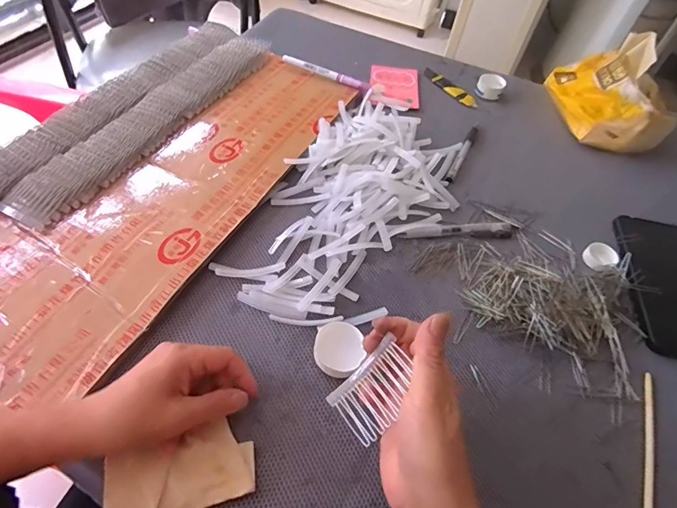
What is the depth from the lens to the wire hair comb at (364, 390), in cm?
29.2
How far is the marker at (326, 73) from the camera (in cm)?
60.5
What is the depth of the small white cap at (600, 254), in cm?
44.4
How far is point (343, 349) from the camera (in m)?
0.351
